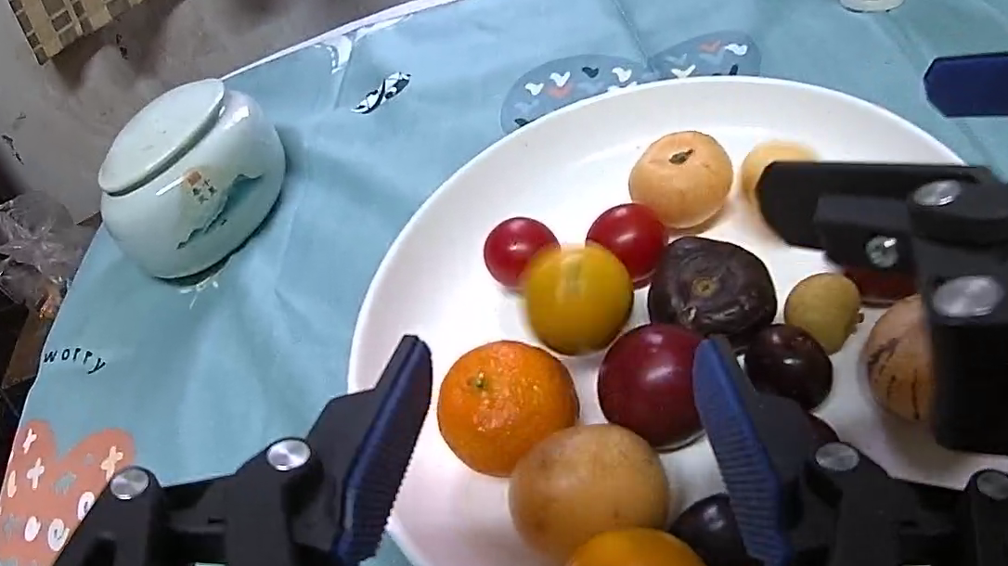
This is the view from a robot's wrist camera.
Q: Would turning the camera right reduce the error in centring the tan round fruit at x=682, y=179?
A: yes B: no
A: A
Q: To push the dark wrinkled fruit at x=712, y=293 off the nearer of the photo's left and right edges, which side of it do I poke, right or left?
A: left B: right
A: A
